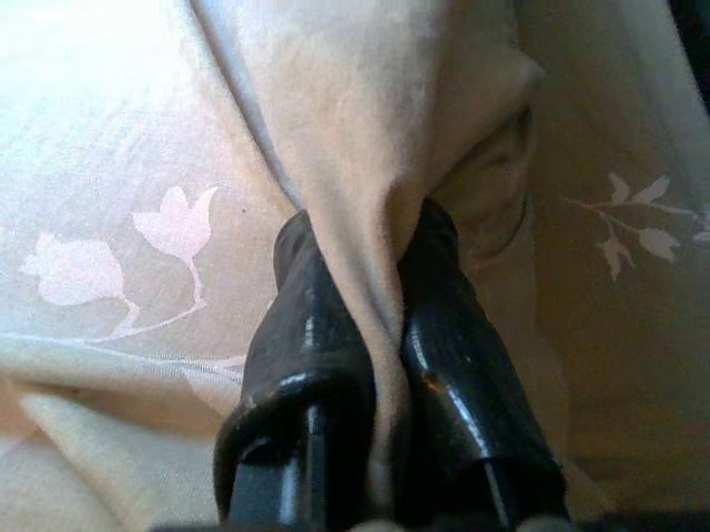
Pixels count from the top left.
How far back from the lens is the point at (x=627, y=122)? 31.6 centimeters.
How much distance separates the camera from the point at (x=626, y=207)? 29.6 centimeters.
Find the distance between the point at (x=661, y=463) and the point at (x=626, y=207). 15.7 centimeters.
the depth at the point at (x=661, y=463)? 24.1 centimeters.
From this vantage point, how far off is the point at (x=667, y=205)? 29.2 centimeters.
What depth does the camera see the point at (x=609, y=284) at? 28.0 centimeters.
